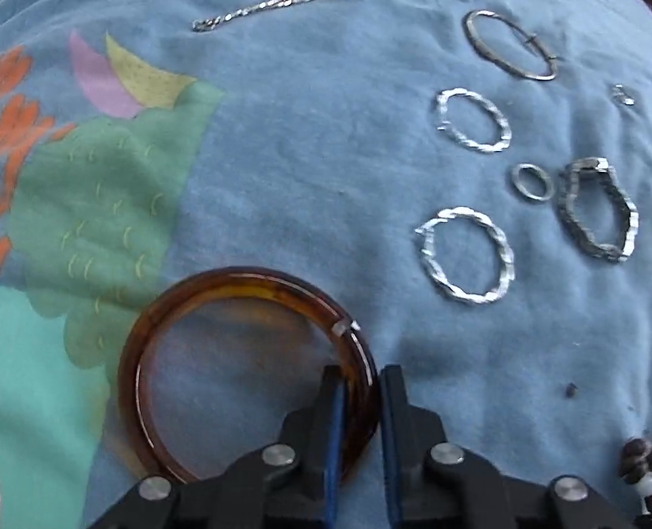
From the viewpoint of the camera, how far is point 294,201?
0.456 ft

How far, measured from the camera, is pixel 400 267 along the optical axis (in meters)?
0.136

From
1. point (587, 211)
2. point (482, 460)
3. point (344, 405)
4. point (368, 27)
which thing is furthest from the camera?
point (368, 27)

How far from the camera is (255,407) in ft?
0.362

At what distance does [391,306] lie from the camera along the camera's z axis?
0.130 meters

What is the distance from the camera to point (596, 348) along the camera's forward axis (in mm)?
133

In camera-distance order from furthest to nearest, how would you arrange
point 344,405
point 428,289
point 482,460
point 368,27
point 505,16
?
1. point 505,16
2. point 368,27
3. point 428,289
4. point 344,405
5. point 482,460

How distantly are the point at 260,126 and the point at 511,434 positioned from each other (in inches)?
5.68

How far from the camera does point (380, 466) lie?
0.352 ft

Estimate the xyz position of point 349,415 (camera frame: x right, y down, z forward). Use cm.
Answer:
(0.6, 4.2, 10.7)

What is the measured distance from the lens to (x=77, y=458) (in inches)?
3.63

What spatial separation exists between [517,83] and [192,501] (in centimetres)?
24.0

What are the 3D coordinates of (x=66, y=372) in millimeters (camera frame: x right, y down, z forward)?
(-81, 33, 104)

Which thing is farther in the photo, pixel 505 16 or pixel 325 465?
pixel 505 16

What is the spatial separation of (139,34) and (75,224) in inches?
4.26

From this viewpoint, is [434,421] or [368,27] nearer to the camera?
[434,421]

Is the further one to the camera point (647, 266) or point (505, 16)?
point (505, 16)

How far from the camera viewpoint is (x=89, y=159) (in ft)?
0.432

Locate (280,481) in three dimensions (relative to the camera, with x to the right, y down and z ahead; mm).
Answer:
(-10, 42, 70)

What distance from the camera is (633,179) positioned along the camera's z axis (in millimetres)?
178

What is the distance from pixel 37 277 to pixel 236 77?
0.372 ft

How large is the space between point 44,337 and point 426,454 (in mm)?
118

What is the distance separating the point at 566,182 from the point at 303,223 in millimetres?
130
